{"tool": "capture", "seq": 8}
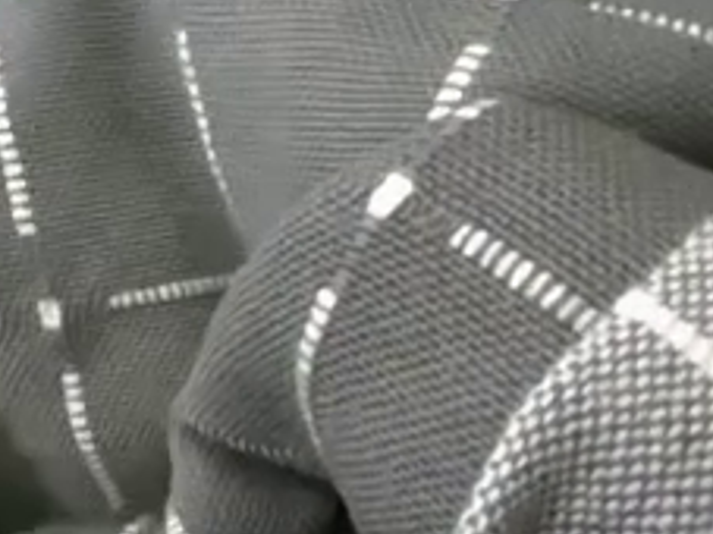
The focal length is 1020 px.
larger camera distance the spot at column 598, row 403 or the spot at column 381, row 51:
The spot at column 381, row 51
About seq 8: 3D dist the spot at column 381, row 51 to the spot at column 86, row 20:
31 millimeters
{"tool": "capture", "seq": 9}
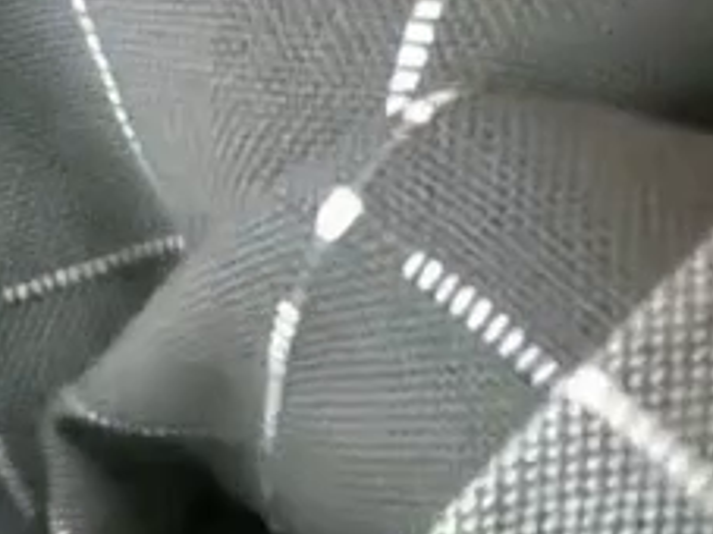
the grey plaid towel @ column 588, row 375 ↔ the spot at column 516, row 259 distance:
10 millimeters
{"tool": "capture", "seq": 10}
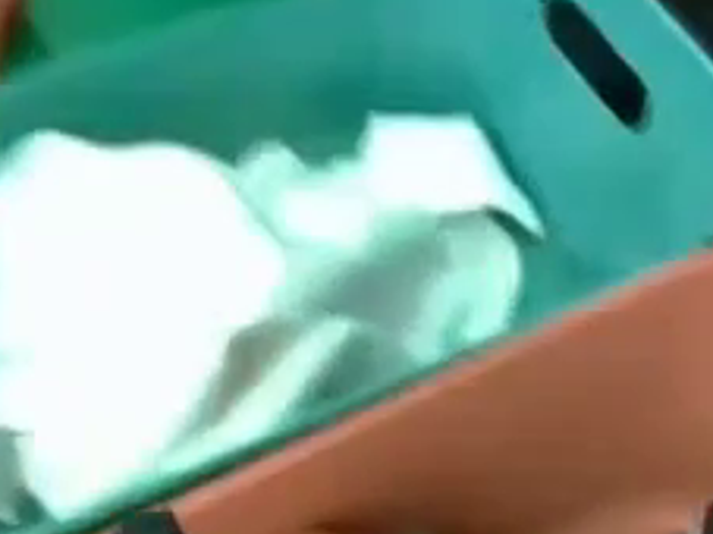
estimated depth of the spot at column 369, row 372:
317 millimeters
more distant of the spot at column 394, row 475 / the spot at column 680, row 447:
The spot at column 680, row 447
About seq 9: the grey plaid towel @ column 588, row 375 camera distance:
61 millimeters
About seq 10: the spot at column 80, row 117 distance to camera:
368 millimeters
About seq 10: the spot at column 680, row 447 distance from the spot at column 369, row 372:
95 millimeters
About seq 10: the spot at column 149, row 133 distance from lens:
384 millimeters
